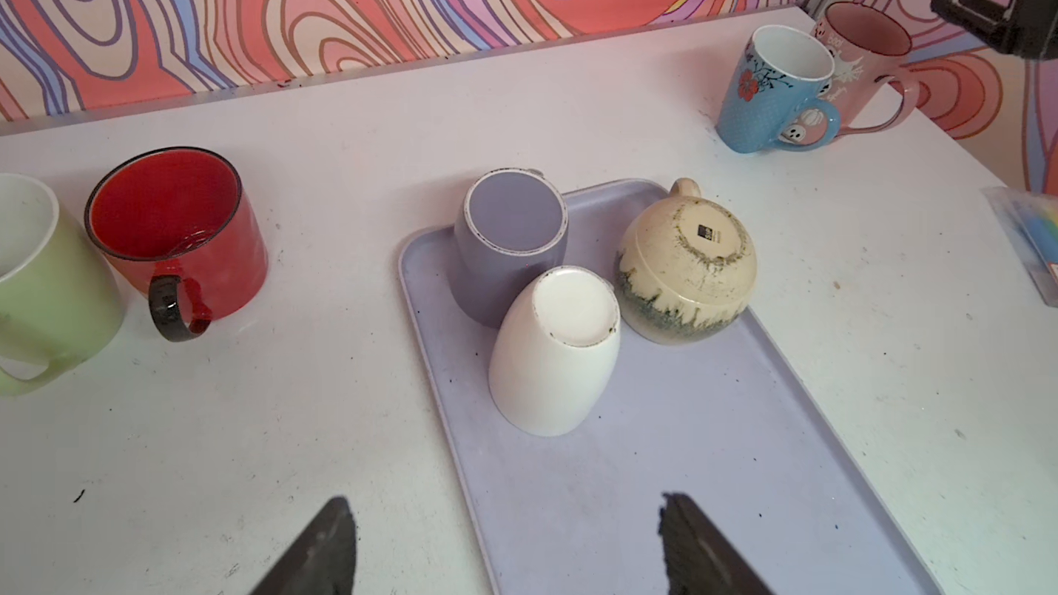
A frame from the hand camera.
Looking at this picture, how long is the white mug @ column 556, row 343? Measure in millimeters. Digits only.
114
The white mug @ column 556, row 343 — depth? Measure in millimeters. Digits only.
280
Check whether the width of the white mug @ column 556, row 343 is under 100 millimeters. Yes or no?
yes
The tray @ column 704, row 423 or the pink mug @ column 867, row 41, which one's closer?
tray
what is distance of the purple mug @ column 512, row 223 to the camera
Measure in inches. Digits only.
13
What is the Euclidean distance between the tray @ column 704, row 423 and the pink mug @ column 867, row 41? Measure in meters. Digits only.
0.41
